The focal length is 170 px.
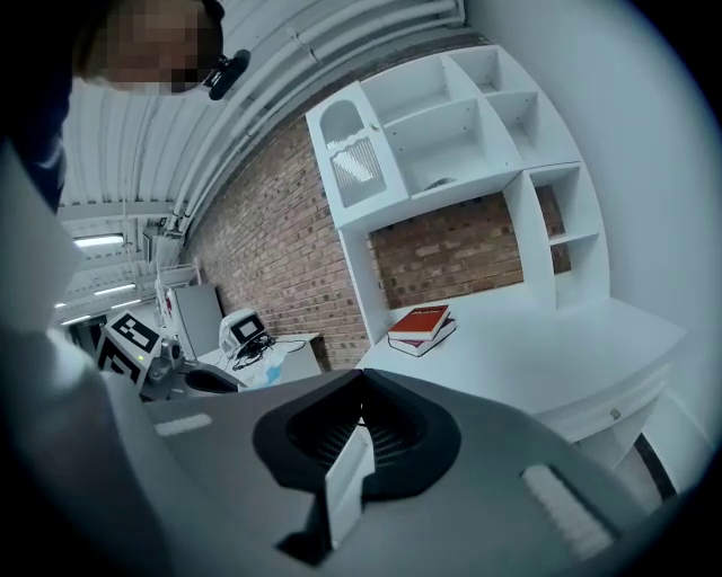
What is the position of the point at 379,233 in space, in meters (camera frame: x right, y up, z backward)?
(0.088, 0.279, -0.906)

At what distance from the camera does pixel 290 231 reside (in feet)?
3.79

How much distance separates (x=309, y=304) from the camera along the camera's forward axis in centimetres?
120.1

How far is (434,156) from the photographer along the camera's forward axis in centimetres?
65.6

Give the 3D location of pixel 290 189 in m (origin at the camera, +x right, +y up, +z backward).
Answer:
(-0.534, 0.697, -1.099)

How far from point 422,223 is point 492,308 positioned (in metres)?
0.52

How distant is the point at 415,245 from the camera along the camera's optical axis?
84.2cm

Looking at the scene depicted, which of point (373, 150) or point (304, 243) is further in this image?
point (304, 243)

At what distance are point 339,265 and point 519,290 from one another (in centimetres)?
96.5

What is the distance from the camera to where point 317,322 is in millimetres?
1202

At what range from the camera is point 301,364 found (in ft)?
3.23

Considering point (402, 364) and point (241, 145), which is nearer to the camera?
point (402, 364)

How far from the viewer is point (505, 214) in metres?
0.63

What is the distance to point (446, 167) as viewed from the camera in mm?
649

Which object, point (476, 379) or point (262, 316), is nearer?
point (476, 379)

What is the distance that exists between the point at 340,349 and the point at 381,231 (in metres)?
0.84

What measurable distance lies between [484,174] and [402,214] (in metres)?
0.35

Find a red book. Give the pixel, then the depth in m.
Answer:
[420, 326], 0.563 m
